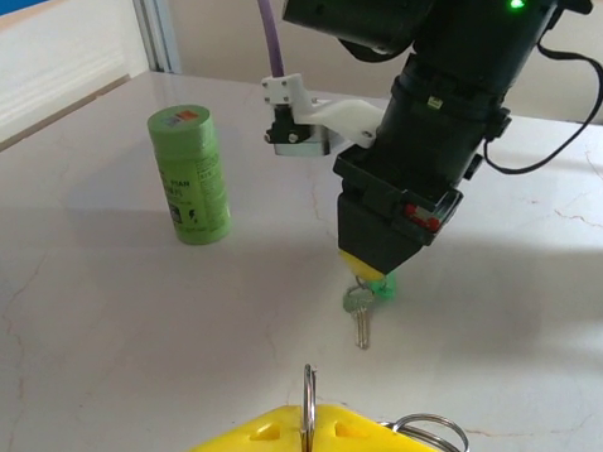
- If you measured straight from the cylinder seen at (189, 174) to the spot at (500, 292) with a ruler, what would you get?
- Close to 9.8 in.
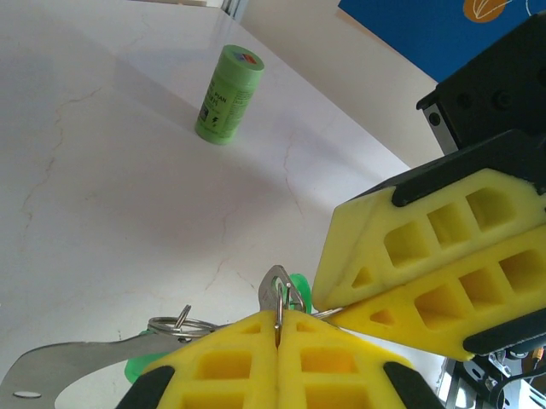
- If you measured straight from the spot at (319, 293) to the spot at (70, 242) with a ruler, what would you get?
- Close to 9.3 in.
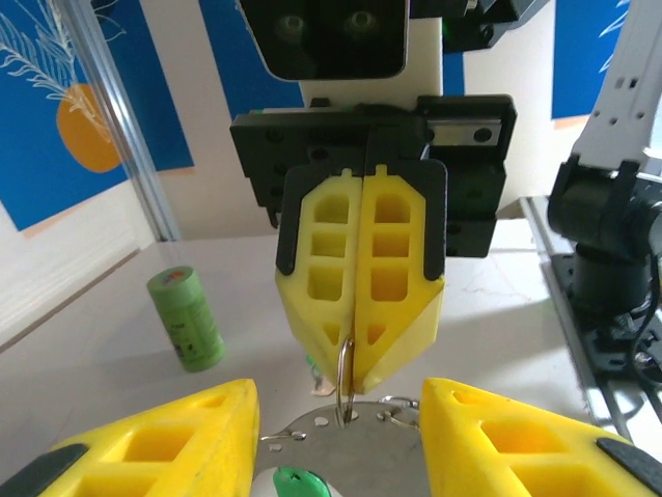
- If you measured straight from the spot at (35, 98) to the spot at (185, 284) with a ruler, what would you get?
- Close to 20.1 in.
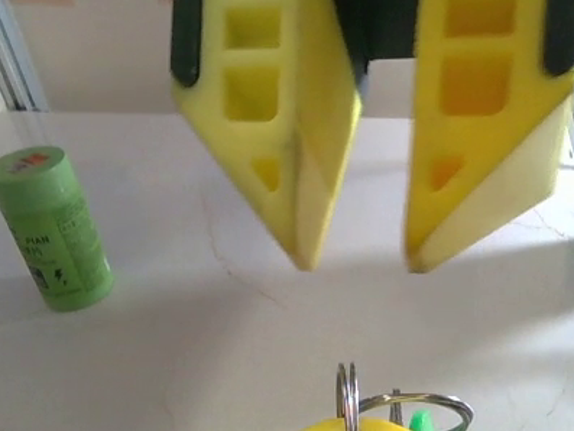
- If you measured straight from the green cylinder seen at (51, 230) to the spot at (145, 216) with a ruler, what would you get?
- Close to 5.4 in.
